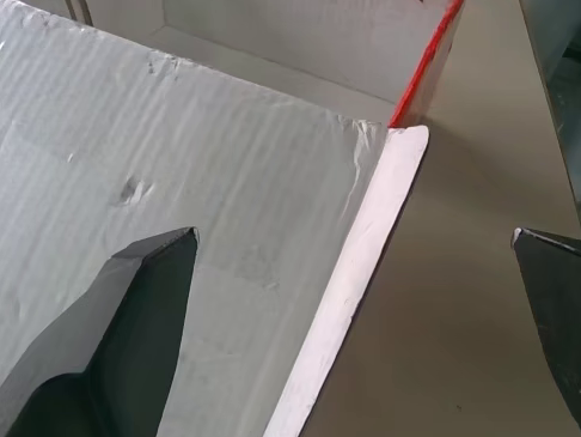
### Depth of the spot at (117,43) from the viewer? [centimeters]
14.3 cm

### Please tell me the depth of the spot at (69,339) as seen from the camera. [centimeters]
6.5 cm

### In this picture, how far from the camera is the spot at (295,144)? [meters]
0.131 m

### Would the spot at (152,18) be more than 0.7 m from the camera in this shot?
Nope

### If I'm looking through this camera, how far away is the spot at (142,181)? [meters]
0.129 m

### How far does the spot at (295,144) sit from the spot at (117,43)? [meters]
0.062 m

